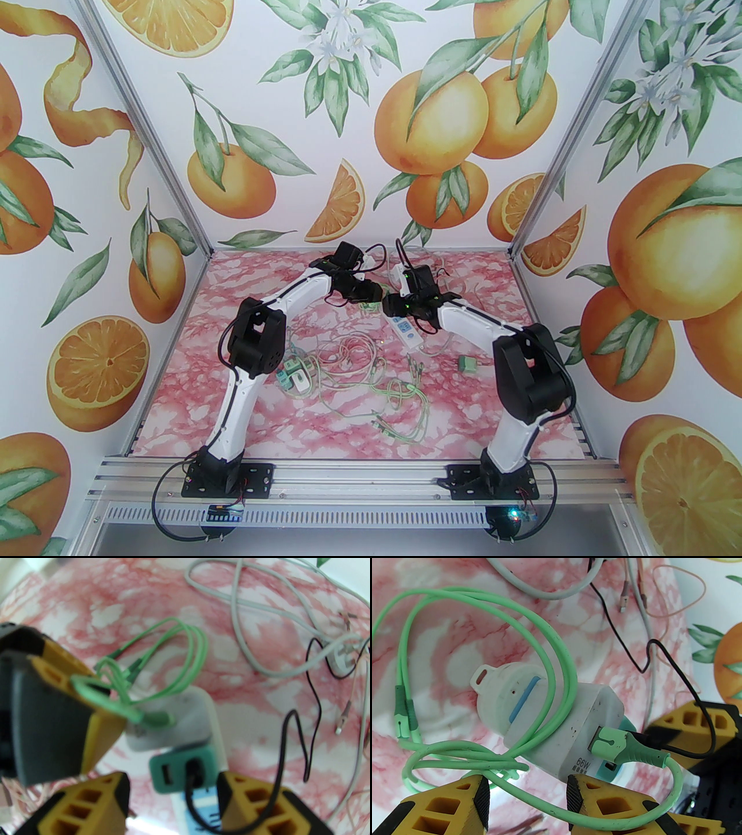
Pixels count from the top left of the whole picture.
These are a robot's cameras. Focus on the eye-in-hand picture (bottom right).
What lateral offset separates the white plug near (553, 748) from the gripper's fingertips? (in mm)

right by 17 mm

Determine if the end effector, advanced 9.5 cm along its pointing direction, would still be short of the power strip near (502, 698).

no

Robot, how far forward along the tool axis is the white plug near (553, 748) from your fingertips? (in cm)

about 0.8 cm

